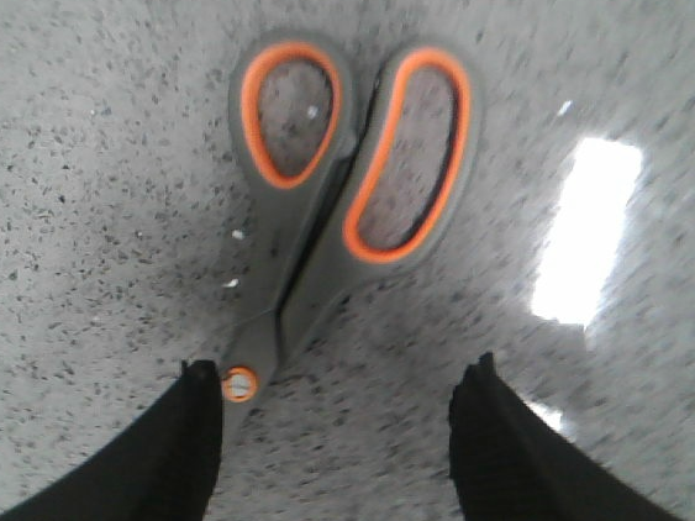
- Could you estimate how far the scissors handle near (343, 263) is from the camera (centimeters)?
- It's about 18 centimeters away.
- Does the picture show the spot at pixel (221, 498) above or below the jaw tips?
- The spot at pixel (221, 498) appears below the jaw tips in the picture.
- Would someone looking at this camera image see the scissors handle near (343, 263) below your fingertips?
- No.
